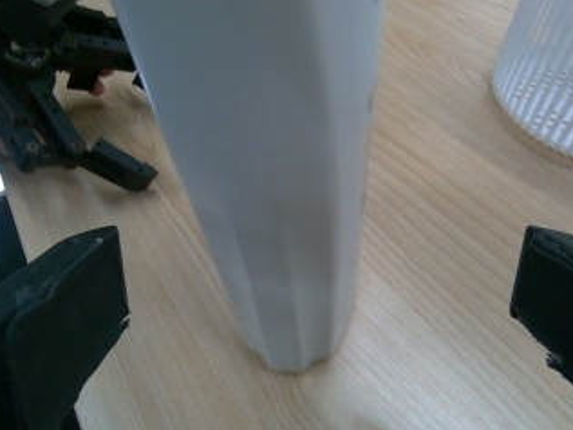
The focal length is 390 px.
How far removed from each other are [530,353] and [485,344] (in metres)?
0.02

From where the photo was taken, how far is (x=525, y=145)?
251 millimetres

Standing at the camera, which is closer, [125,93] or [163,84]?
[163,84]

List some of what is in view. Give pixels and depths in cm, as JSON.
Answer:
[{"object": "bottle", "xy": [263, 170], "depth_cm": 9.6}]

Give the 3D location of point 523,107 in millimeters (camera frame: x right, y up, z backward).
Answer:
(147, 67, -244)

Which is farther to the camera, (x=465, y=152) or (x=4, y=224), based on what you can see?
(x=4, y=224)

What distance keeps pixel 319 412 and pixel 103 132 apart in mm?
248

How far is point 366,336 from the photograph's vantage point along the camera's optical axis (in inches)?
7.34

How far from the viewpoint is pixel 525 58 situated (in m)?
0.23

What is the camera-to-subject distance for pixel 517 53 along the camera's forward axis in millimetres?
238

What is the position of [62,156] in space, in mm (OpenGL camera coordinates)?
(-128, 33, -222)

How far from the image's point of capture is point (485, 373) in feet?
0.57

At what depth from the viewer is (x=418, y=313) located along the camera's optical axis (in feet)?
0.63

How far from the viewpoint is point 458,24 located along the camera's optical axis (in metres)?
0.34

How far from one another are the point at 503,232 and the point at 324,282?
0.442 ft

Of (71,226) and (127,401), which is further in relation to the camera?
(71,226)

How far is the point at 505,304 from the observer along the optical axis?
19.0 cm

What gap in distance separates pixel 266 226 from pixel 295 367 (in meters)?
0.09
